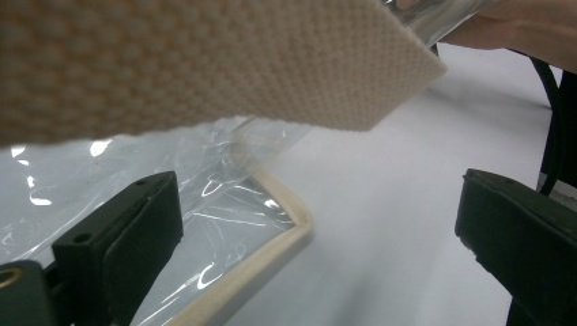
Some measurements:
Q: What's the camera's distance to the woven beige strap located at [204, 61]?
A: It's 3.7 centimetres away.
Q: Is distance camera to the point at [374, 243] smaller than 10 centimetres?
A: No
Q: What is the Euclidean distance between the point at [272, 258] and the woven beige strap located at [204, 61]?
A: ~11.8 centimetres
Q: Using depth, how far is the point at [374, 243] from the point at [482, 224]?
A: 9.1 centimetres or so.
Q: Which sits closer to the camera, the point at [354, 87] or the point at [440, 179], in this frame?
A: The point at [354, 87] is the nearer one.
Q: I need to know if the point at [482, 224] is closer than 4.7 centimetres to the camera.
A: No
